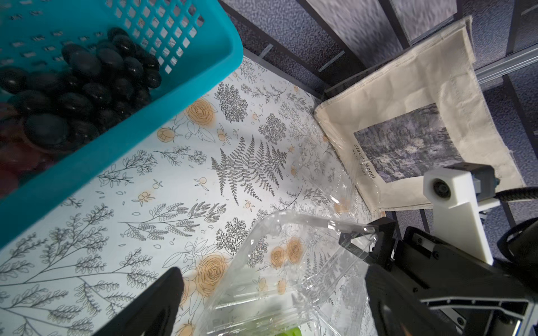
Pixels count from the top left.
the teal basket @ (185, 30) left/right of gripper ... left
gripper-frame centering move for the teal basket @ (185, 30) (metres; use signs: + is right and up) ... -0.09, 0.12
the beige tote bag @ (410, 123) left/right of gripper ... right
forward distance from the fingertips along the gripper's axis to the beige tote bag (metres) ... 0.30
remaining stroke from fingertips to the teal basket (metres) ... 0.17
